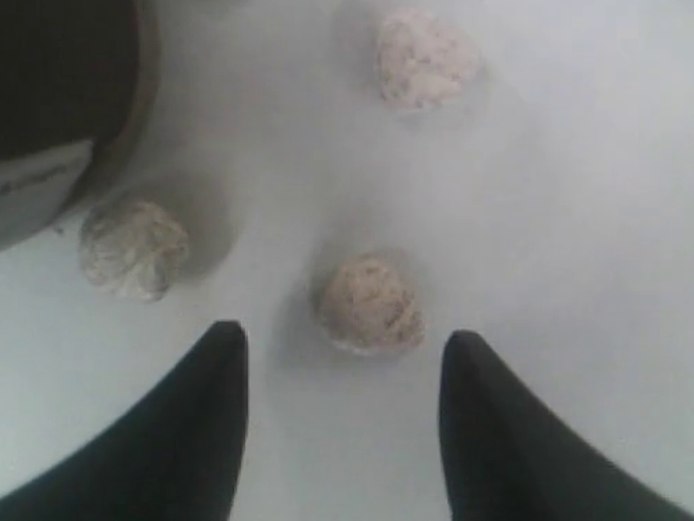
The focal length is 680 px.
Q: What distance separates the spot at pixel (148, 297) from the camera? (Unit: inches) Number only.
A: 4.9
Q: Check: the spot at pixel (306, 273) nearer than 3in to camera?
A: no
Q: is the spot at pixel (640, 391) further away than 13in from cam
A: no
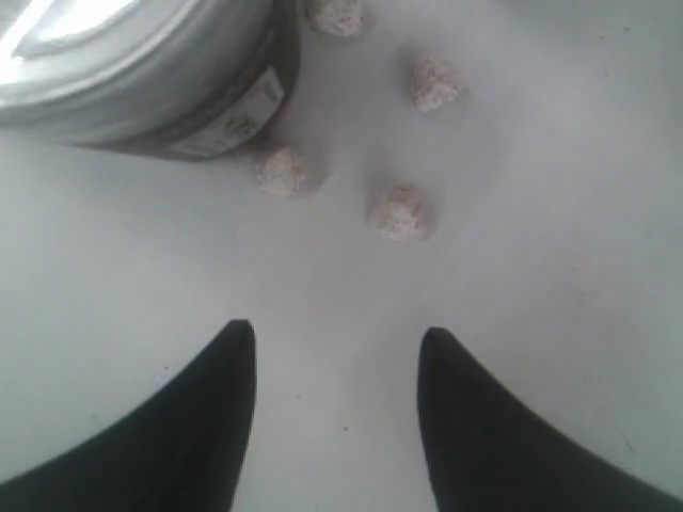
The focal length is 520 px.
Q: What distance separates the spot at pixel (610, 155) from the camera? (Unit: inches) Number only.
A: 7.6
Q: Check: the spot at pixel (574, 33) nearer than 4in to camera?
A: no
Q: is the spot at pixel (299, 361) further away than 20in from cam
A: no
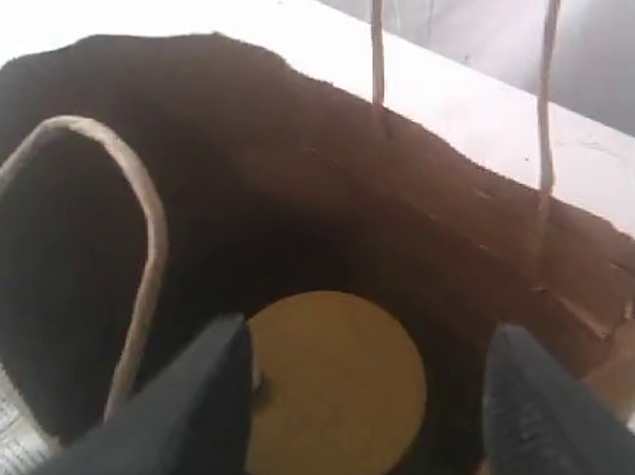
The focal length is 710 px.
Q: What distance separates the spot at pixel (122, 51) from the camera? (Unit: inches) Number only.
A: 10.7
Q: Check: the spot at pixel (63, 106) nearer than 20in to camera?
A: yes
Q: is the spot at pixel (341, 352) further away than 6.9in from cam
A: yes
